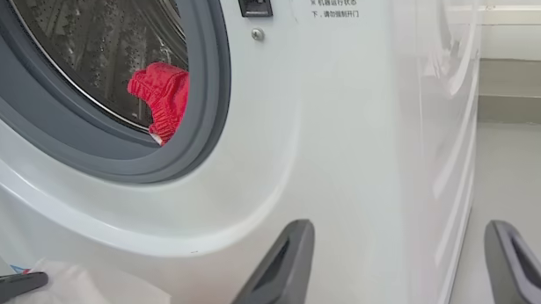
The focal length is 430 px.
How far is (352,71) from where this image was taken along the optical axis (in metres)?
0.25

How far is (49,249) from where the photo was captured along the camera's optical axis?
1.927 ft

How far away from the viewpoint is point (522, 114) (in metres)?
0.91

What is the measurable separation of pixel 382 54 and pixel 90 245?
42.1cm

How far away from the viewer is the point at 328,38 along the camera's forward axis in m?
0.25

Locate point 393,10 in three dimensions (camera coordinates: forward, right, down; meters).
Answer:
(0.224, 0.065, -0.077)

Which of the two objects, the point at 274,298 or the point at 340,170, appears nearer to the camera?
the point at 274,298

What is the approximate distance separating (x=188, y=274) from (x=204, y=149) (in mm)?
156

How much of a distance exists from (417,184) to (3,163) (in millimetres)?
464

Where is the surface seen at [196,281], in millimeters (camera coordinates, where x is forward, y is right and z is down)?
(474, -75, 135)

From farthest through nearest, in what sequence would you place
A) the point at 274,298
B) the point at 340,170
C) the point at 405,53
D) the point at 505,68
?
the point at 505,68
the point at 340,170
the point at 405,53
the point at 274,298

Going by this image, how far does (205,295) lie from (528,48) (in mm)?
959

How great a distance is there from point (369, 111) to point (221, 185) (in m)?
0.18

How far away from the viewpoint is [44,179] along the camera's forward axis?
532 millimetres

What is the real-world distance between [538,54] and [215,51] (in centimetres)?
97.0

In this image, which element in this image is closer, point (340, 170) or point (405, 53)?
point (405, 53)

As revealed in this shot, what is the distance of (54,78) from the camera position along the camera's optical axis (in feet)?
1.76

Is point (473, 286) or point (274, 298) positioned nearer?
point (274, 298)

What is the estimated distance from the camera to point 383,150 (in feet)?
0.89

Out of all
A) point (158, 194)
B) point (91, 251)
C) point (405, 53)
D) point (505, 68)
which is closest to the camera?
point (405, 53)

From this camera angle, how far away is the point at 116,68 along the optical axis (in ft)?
2.08

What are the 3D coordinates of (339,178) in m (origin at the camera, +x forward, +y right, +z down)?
(0.305, 0.048, 0.019)

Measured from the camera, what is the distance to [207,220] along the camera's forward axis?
43.7 centimetres
